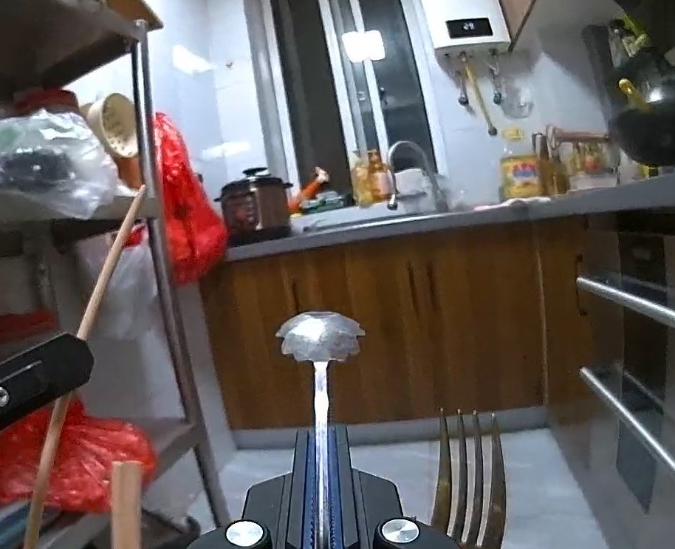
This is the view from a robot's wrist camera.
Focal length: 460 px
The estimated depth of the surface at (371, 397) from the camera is 5 feet.
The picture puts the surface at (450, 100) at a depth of 6 feet.
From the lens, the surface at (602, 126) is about 5 feet away.
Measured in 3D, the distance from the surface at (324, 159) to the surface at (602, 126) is 4 feet.
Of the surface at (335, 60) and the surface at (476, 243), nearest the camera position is the surface at (476, 243).
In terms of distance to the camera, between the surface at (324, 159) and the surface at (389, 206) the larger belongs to the surface at (324, 159).
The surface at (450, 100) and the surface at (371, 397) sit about 4 feet from each other.
